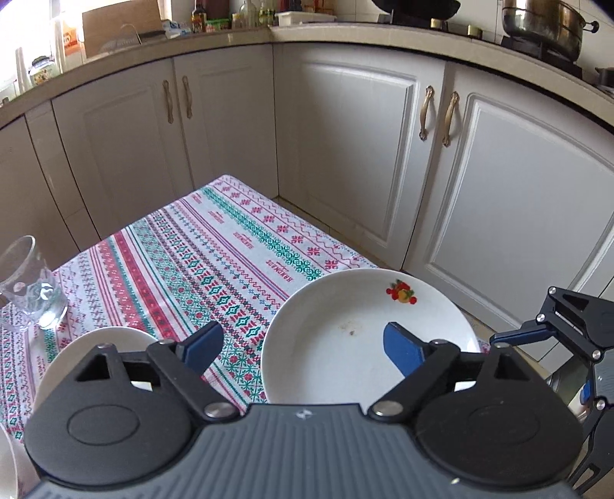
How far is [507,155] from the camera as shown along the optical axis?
49.2 centimetres

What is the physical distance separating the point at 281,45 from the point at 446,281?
95.6 cm

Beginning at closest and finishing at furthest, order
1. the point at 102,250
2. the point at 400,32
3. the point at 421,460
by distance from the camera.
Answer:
the point at 421,460, the point at 102,250, the point at 400,32

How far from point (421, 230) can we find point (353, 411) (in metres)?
0.82

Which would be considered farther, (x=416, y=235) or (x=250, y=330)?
(x=416, y=235)

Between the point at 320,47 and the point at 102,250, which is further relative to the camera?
the point at 320,47

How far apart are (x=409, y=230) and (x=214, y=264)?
0.66 m

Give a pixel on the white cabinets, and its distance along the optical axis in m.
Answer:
(368, 161), 0.809 m

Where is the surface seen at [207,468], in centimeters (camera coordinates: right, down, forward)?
(-1.8, 4.0, 4.1)

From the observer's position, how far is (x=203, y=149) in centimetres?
88.7

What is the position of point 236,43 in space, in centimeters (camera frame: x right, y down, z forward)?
(-21.3, -67.7, 69.4)

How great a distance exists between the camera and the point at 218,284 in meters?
0.30

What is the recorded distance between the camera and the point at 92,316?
0.26m

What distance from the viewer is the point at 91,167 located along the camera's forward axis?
0.64m

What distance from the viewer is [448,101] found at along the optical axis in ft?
1.75

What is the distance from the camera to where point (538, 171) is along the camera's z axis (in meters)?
0.45

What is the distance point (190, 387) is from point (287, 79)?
1.03 metres

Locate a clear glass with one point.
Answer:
(28, 284)

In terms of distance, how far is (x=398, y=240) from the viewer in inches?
34.52
